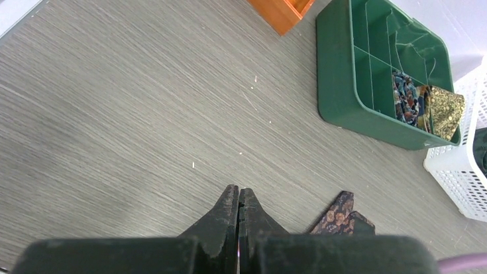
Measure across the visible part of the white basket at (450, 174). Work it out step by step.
Real size ≈ 33.1 cm
Edge pixels: (473, 70), (473, 218)
Apparent size = 218 - 70 = 148 px
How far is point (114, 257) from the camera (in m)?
0.033
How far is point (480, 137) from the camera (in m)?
0.693
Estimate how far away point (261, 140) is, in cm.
40.2
